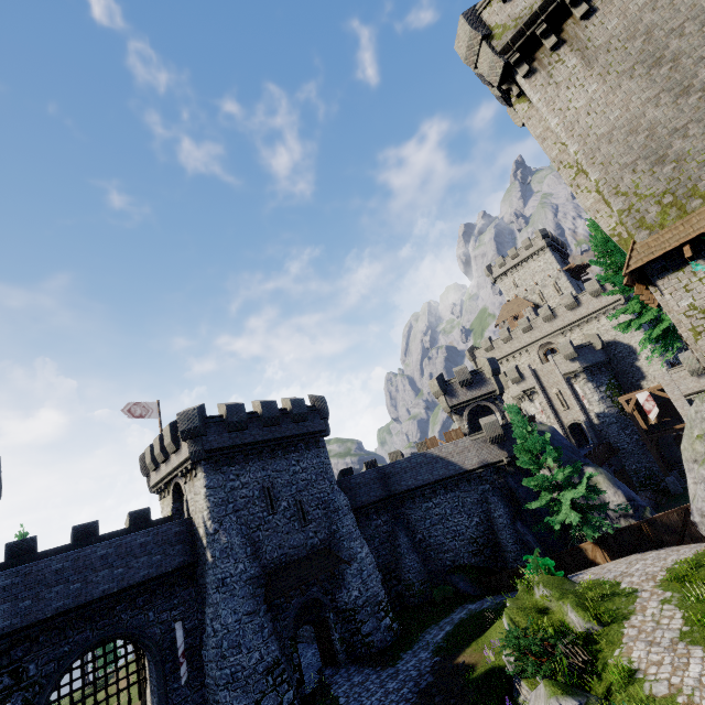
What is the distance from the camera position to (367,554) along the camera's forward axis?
25.4 metres

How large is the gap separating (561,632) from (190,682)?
1939 centimetres

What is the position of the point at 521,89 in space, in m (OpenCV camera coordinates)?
(7.87, -12.23, 16.41)

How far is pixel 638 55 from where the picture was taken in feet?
40.9

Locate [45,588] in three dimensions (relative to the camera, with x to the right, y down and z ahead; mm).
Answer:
(-15054, 11594, 17297)

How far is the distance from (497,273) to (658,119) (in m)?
55.0

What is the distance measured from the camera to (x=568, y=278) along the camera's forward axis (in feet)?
187

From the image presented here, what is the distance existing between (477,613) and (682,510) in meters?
13.8

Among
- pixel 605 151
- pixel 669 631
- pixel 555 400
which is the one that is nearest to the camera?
pixel 669 631

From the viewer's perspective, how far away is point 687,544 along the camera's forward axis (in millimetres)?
20531

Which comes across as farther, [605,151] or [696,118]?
[605,151]

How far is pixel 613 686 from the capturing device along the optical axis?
10.1m

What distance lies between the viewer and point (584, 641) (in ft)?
41.4

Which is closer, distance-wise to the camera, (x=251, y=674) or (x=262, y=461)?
(x=251, y=674)

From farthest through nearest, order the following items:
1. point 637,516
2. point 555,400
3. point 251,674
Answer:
point 555,400, point 637,516, point 251,674

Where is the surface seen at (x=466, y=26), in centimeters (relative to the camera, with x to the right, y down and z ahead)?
(522, -1490, 1614)

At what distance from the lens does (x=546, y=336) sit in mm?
47156

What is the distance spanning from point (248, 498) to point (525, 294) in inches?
2231

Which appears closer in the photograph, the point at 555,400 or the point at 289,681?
the point at 289,681

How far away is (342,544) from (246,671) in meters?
8.82

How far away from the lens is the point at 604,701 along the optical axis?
373 inches

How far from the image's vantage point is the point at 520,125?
21.2 metres

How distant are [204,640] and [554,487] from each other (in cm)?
2310
